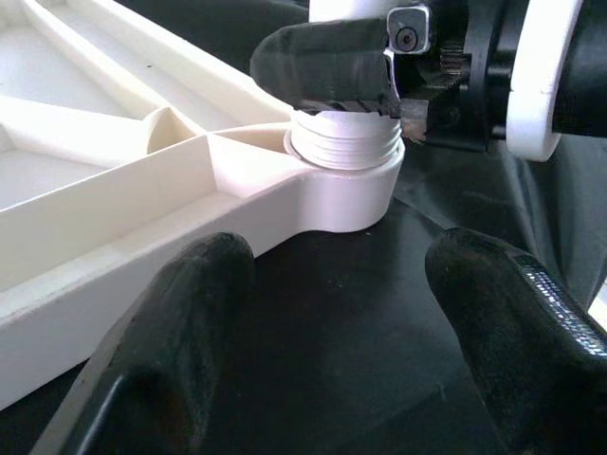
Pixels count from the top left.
[request] Is it the point at (453, 274) or the point at (125, 109) that's farther from the camera?
A: the point at (125, 109)
B: the point at (453, 274)
[reply] A
[request] Tell me if the point at (372, 289) is nearer to the camera than 80 mm.
A: No
B: Yes
[reply] A
[request] Checking: how far is the point at (246, 283) from my camera right now?
A: 210 mm
B: 96 mm
[reply] B
[request] Range to the point at (320, 259)?
A: 80 mm
B: 172 mm
C: 37 mm
D: 17 mm
[reply] B
